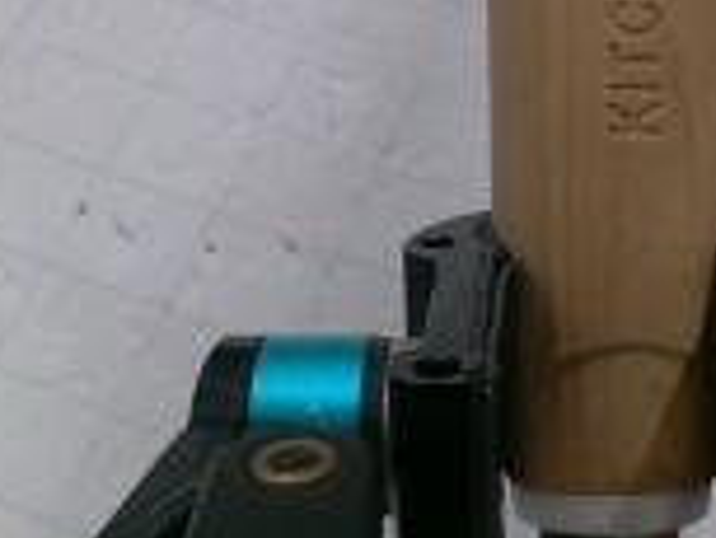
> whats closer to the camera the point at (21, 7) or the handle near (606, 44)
the handle near (606, 44)
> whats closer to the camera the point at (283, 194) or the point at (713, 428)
the point at (713, 428)
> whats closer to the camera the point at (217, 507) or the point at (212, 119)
the point at (217, 507)
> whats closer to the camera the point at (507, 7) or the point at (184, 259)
the point at (507, 7)
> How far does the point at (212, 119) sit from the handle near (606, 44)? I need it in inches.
about 5.0 inches
